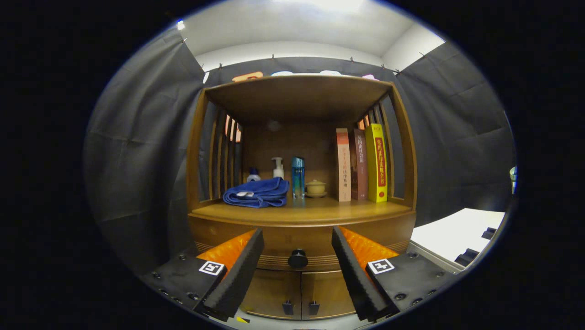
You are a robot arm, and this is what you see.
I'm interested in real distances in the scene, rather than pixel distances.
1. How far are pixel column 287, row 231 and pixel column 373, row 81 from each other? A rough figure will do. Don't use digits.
five hundred nine millimetres
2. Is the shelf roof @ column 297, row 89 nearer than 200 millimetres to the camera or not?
no
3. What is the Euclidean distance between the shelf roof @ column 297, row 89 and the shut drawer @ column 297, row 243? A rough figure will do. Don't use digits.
four hundred seventy-seven millimetres
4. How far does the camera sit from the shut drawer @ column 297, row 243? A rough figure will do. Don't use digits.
two hundred eighty millimetres
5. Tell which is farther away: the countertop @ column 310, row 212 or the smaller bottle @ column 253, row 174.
the smaller bottle
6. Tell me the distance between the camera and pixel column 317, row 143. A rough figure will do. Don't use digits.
six hundred eighty-three millimetres
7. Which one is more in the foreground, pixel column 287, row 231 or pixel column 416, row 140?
pixel column 287, row 231
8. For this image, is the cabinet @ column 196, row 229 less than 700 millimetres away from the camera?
yes
